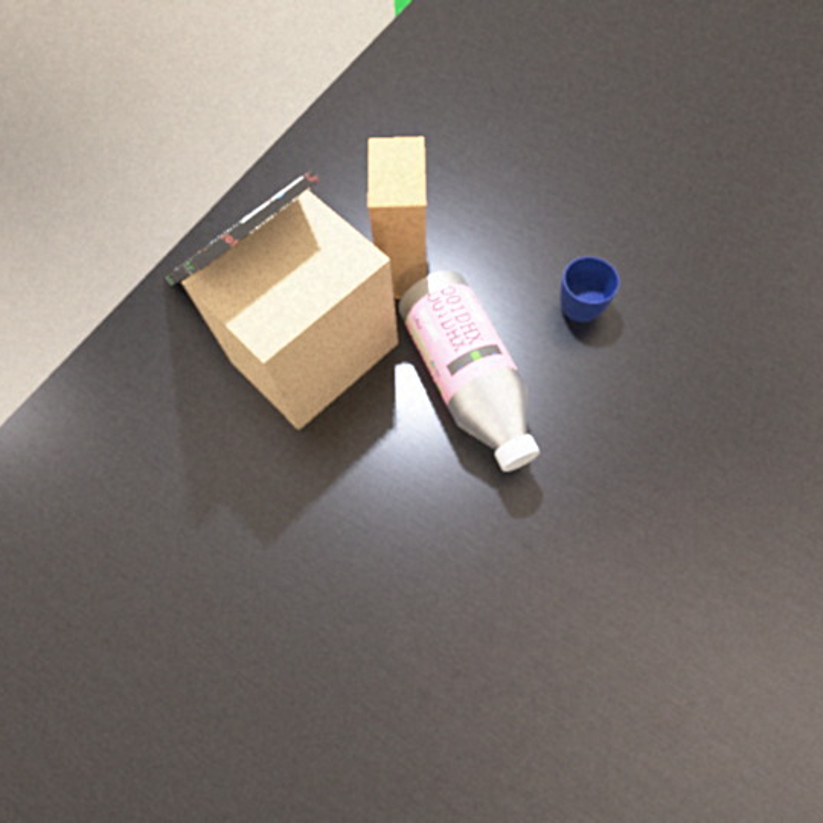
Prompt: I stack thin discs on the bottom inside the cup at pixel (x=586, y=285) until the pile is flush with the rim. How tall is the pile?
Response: Approximately 0.031 metres.

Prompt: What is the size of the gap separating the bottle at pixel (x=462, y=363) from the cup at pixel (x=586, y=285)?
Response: Approximately 0.070 metres.

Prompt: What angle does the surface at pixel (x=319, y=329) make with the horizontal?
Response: Approximately 90°.

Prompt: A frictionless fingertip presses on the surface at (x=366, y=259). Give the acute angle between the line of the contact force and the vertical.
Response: Approximately 0°.

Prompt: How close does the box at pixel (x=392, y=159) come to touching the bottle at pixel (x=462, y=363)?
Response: Approximately 0.017 metres.

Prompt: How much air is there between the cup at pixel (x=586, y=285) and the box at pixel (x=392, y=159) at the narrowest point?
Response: Approximately 0.112 metres.

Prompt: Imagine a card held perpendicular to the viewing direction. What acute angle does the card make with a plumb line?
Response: Approximately 67°.

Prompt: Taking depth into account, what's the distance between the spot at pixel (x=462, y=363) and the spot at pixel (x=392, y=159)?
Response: Approximately 0.159 metres.

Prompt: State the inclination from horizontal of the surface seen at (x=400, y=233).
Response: Approximately 90°.

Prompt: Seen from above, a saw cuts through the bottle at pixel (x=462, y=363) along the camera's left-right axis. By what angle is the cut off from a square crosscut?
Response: Approximately 20°.

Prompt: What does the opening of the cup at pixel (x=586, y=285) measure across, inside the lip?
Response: Approximately 0.043 metres.

